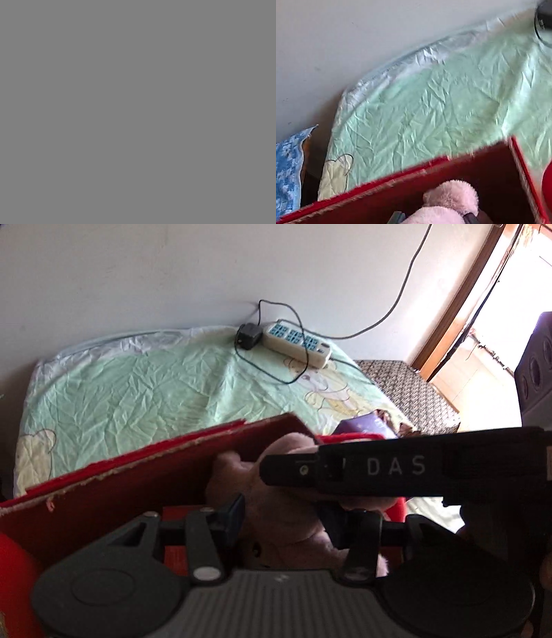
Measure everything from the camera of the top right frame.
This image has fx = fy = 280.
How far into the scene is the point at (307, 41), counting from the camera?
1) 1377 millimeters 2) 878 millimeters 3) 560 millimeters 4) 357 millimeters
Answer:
3)
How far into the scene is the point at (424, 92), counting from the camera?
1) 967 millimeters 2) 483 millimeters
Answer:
2)
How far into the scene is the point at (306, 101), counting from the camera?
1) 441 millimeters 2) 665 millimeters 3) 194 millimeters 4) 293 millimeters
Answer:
2)
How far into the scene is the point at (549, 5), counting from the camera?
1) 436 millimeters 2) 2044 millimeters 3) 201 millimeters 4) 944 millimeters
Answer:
1)
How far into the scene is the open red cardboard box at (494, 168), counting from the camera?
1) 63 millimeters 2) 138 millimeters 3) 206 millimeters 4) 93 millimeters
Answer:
3)
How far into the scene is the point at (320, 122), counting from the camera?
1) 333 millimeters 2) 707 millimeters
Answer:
2)
